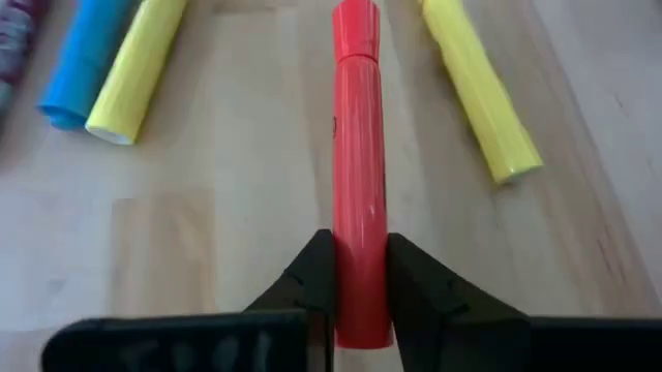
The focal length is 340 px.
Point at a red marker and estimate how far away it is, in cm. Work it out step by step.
Pixel: (359, 192)
Opposite edges: (335, 175), (384, 173)
Size in pixels = √((384 − 335)² + (175 − 173)²) = 49 px
Physical size ≈ 1.5 cm
Depth = focal length × physical size ÷ size in pixels = 340 × 1.5 ÷ 49 = 10.4 cm
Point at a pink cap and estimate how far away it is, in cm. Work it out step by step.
Pixel: (348, 39)
Opposite edges: (334, 31), (379, 31)
Size in pixels = 379 − 334 = 45 px
Physical size ≈ 1.5 cm
Depth = focal length × physical size ÷ size in pixels = 340 × 1.5 ÷ 45 = 11.3 cm
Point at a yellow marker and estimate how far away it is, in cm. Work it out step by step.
Pixel: (507, 145)
Opposite edges: (459, 94), (496, 76)
Size in pixels = √((496 − 459)² + (94 − 76)²) = 41 px
Physical size ≈ 1.7 cm
Depth = focal length × physical size ÷ size in pixels = 340 × 1.7 ÷ 41 = 14.1 cm
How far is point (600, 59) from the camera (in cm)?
17.4
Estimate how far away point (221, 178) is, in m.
0.148
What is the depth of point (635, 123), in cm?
16.3
